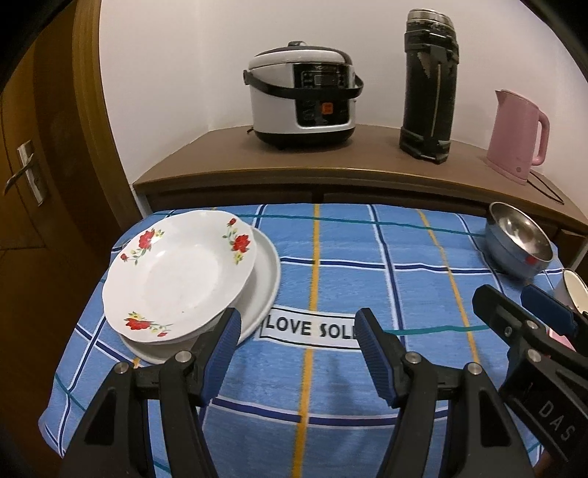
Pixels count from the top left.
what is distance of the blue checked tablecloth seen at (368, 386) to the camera 14.6 cm.
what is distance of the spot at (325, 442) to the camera 11.6 cm.
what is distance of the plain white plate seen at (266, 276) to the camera 22.8 cm.
